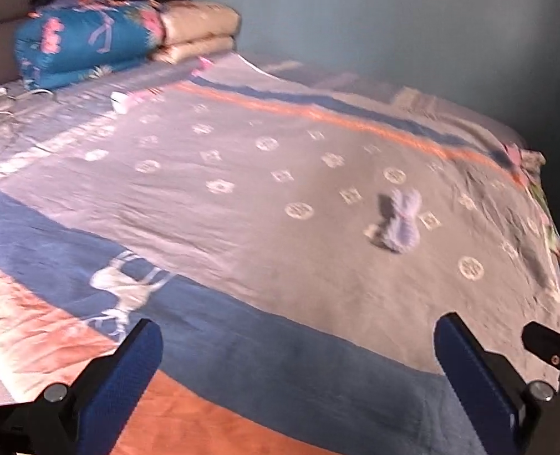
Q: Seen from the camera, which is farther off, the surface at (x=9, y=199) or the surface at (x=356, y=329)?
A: surface at (x=9, y=199)
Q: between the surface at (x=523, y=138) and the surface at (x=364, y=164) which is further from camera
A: surface at (x=523, y=138)
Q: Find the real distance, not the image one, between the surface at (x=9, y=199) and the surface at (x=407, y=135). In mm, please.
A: 927
